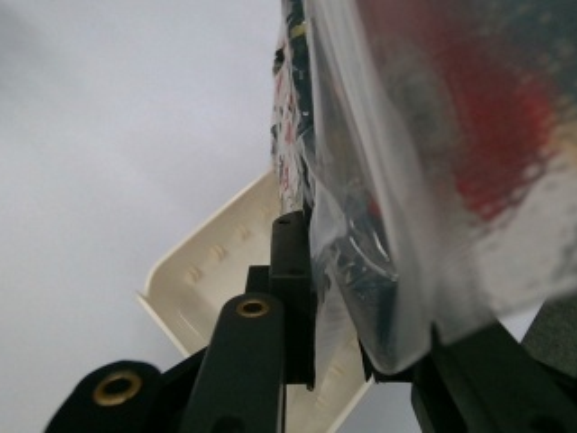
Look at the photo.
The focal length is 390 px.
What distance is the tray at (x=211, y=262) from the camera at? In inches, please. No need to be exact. 12in
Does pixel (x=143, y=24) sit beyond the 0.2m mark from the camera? yes
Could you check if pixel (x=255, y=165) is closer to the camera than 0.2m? no
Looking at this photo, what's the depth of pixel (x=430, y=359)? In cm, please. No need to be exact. 7cm
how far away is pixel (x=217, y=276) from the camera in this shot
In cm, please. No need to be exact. 31cm
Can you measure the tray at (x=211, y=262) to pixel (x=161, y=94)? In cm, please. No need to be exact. 19cm
